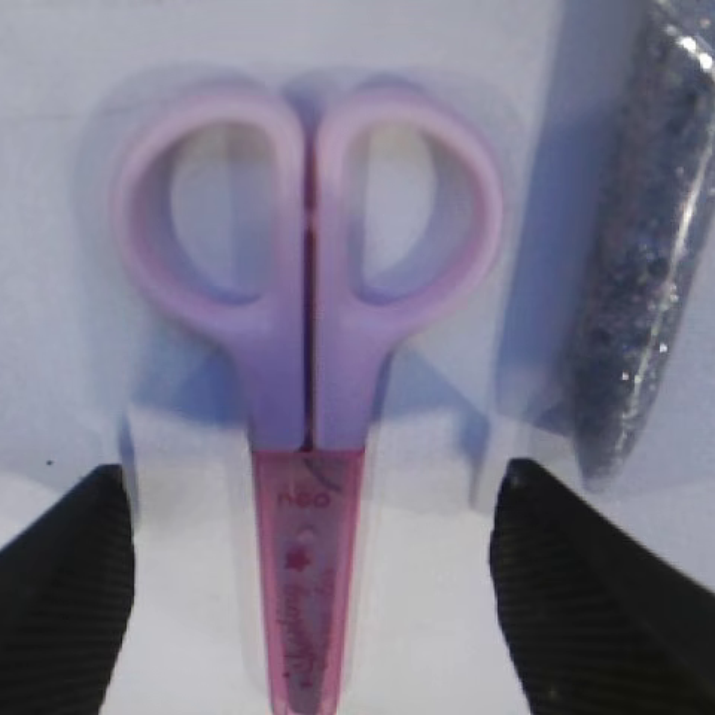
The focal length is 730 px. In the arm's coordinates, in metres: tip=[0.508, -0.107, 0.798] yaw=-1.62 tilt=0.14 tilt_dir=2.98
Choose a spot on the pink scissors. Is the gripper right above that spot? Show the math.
Pink scissors: pixel (309, 388)
Going straight down, the gripper lands at: (309, 483)
Error right in the picture: about 0.000 m
Error up in the picture: about 0.019 m
Picture right, in the arm's axes = (cos(yaw), sin(yaw)) = (cos(-1.62), sin(-1.62)) = (-0.049, -0.999)
Picture up, in the arm's axes = (-sin(yaw), cos(yaw)) = (0.999, -0.049)
Move = error right * picture right + error up * picture up = 0.000 * (-0.049, -0.999) + 0.019 * (0.999, -0.049) = (0.019, -0.001) m
New position = tip + move = (0.508, -0.107) + (0.019, -0.001) = (0.527, -0.108) m
Distance to move = sqrt(0.019^2 + (-0.001)^2) = 0.019 m
Lined up (within 0.02 m)? 0.019 < 0.02, so yes
